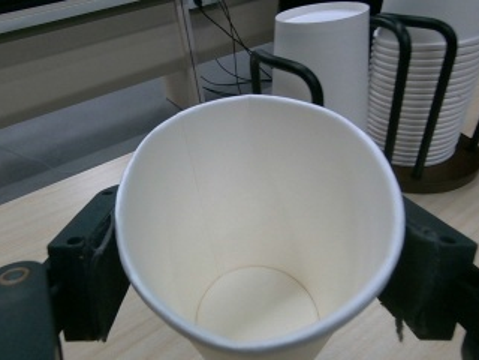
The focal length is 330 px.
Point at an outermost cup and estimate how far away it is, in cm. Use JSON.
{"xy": [258, 210], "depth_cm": 11.6}
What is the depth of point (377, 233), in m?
0.07
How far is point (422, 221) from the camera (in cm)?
7.2
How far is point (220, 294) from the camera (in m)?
0.14
